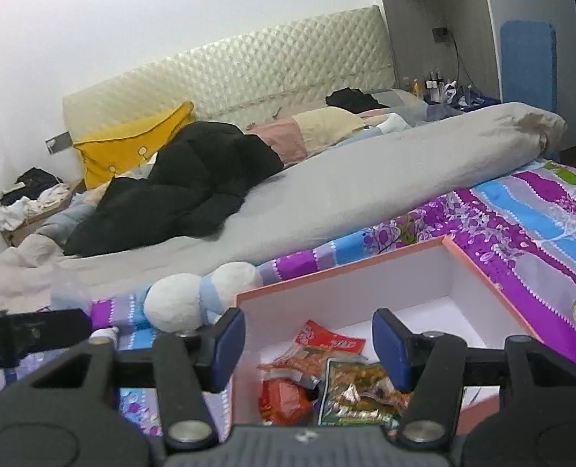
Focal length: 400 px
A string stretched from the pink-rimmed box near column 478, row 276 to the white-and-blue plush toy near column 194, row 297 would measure 457 millimetres.
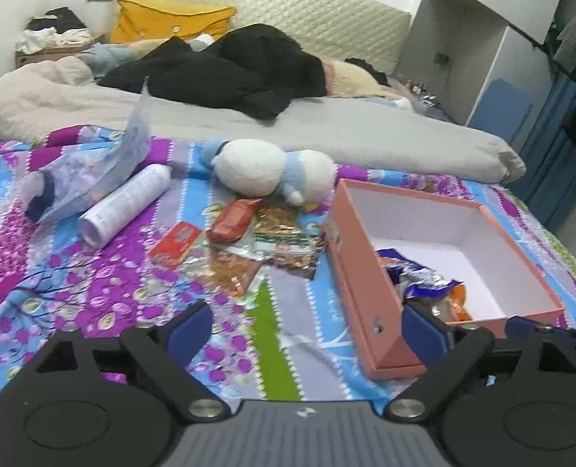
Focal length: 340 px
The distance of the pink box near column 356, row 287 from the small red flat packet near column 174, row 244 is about 283 millimetres.
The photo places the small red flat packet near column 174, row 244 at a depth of 515 millimetres.
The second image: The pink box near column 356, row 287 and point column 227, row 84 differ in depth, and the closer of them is the pink box near column 356, row 287.
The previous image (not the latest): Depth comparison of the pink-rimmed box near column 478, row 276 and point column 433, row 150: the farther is point column 433, row 150.
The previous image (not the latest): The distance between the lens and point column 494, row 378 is 81 millimetres.
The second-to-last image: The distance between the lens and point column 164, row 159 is 1118 millimetres.
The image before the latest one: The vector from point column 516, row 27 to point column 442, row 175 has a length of 1224 millimetres.
